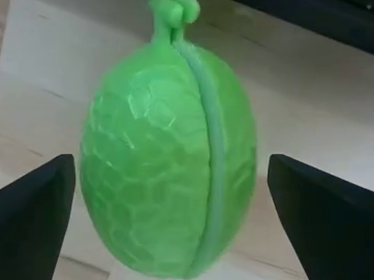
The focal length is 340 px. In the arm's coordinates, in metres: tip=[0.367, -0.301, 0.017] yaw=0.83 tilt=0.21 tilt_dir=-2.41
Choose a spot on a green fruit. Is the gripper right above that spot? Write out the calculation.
Green fruit: pixel (170, 175)
Going straight down, the gripper lands at: (181, 168)
Offset right in the image ~ 0.000 m
Offset up in the image ~ 0.011 m, ignoring height (the point only appears below the landing spot because of the viewpoint)
Image right, in the arm's axes = (cos(yaw), sin(yaw)) = (cos(0.83), sin(0.83)) = (0.675, 0.738)
Image up, in the arm's axes = (-sin(yaw), cos(yaw)) = (-0.738, 0.675)
Move = offset right * image right + offset up * image up = 0.000 * (0.675, 0.738) + 0.011 * (-0.738, 0.675) = (-0.008, 0.007) m
Target = tip + move = (0.367, -0.301) + (-0.008, 0.007) = (0.359, -0.294) m
Distance to move = sqrt((-0.008)**2 + 0.007**2) = 0.011 m
Lined up (within 0.02 m)? 0.011 < 0.02, so yes
